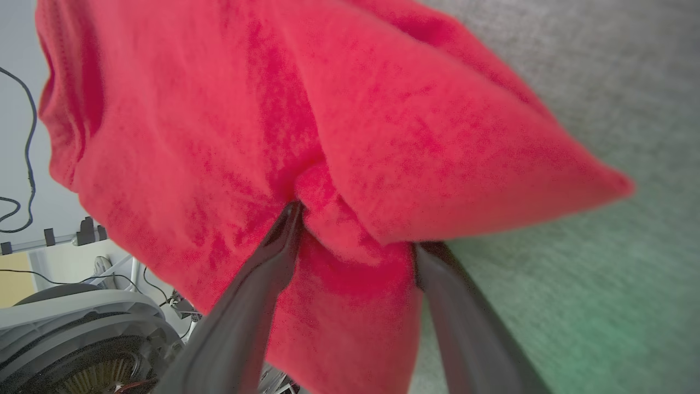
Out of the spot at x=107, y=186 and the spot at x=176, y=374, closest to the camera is the spot at x=176, y=374.
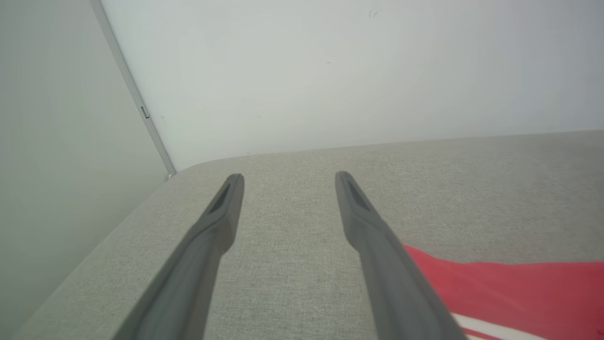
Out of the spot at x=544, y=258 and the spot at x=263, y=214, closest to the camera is the spot at x=544, y=258.
